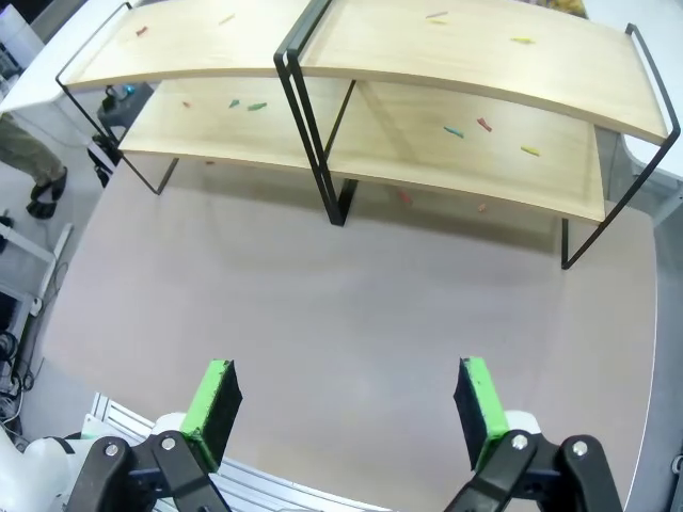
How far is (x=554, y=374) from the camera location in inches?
20.75

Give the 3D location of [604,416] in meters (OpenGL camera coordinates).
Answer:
(0.427, -0.247, -0.486)

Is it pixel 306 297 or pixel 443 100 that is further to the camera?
pixel 306 297

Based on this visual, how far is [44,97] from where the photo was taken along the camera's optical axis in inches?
42.62

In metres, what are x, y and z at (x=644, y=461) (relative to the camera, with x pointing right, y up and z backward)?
(1.285, -0.839, -1.105)

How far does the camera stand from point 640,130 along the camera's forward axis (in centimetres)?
28.5

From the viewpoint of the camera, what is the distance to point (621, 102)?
297 millimetres

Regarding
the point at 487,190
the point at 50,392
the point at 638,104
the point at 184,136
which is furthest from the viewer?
the point at 50,392

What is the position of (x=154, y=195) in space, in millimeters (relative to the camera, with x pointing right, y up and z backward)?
(-408, 149, -764)

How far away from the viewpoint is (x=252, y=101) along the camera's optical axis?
60.1 centimetres

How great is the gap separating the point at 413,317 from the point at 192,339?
37.9 cm

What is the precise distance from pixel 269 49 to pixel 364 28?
0.108 metres

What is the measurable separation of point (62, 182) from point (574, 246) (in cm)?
265.9

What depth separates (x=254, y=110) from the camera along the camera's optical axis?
23.31 inches

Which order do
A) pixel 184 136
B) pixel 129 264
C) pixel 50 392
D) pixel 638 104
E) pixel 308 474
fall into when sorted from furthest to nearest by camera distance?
pixel 50 392 > pixel 129 264 > pixel 184 136 > pixel 308 474 > pixel 638 104

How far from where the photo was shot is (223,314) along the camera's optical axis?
0.643 metres

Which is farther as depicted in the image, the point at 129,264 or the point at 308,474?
the point at 129,264

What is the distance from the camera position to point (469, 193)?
48.4 centimetres

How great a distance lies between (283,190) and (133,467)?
66.7 centimetres

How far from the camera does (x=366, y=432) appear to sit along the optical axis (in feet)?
1.775

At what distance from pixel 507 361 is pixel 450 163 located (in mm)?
311

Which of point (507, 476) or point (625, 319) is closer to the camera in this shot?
point (507, 476)

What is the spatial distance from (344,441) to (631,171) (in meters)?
1.872
